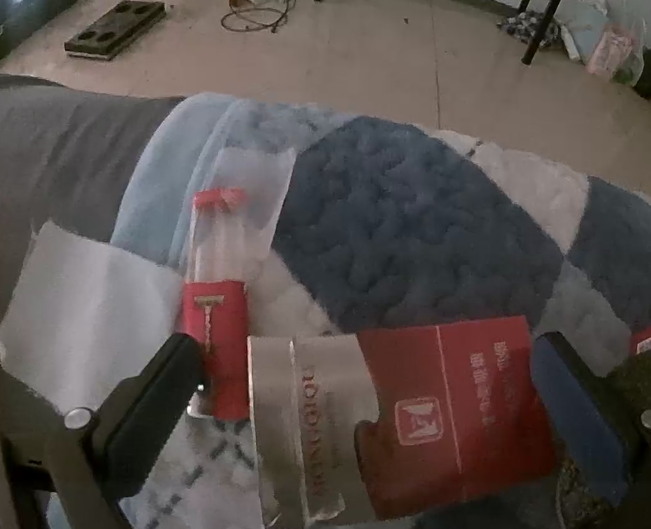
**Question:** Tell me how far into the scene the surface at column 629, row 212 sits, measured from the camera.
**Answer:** 0.170 metres

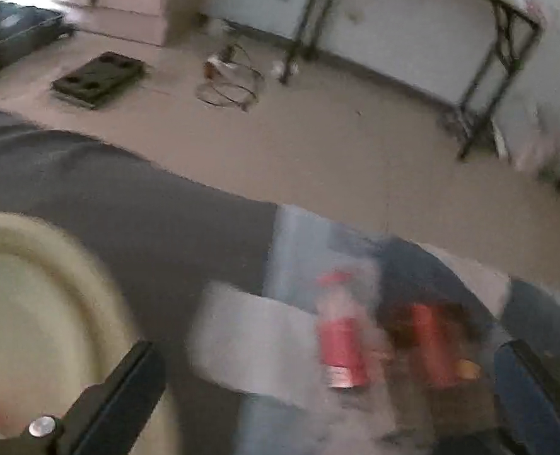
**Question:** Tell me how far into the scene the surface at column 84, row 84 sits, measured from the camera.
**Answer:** 1.094 metres

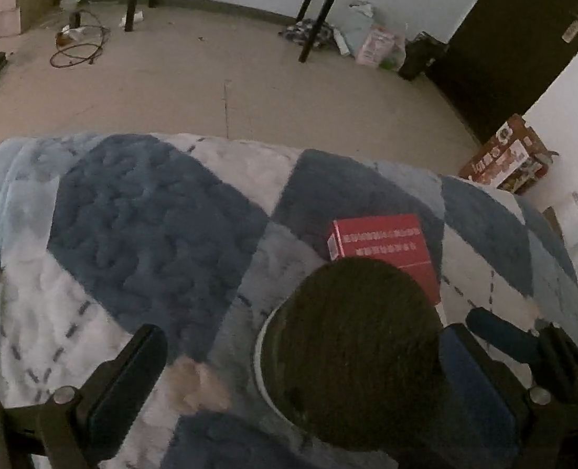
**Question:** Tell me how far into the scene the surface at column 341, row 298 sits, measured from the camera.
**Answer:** 0.111 metres

